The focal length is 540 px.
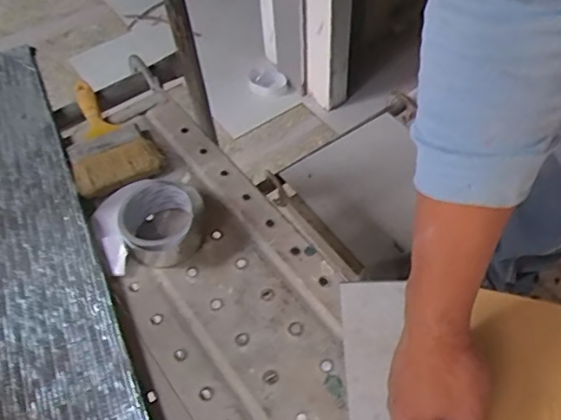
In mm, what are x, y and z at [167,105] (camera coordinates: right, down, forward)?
(-156, -144, 741)

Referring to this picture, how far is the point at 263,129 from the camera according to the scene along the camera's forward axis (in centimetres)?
181.8

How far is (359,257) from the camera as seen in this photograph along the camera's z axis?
1002 mm

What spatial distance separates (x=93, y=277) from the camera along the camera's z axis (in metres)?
0.571

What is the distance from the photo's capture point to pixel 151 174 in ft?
2.158

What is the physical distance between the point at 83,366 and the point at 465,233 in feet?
1.222

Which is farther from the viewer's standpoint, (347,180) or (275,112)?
(275,112)

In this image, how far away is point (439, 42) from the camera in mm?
331

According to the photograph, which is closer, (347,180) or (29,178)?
(29,178)

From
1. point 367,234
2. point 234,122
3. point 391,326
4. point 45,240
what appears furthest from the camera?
point 234,122

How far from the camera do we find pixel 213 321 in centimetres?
55.4

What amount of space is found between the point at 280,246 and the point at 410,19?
5.868 ft

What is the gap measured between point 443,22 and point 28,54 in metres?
0.639

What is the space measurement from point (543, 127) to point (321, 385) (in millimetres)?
306

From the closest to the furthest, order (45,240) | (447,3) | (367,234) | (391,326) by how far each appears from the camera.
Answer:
(447,3) → (391,326) → (45,240) → (367,234)

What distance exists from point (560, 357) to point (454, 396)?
139mm

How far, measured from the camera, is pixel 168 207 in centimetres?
63.3

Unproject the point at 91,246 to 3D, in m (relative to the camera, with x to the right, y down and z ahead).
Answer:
(-0.209, 0.041, 0.596)

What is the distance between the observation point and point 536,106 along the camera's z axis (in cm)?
32.6

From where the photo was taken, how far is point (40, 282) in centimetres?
56.7

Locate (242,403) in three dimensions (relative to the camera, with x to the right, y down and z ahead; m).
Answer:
(-0.036, 0.182, 0.506)

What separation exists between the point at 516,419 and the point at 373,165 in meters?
0.721

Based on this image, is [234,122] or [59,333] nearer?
[59,333]
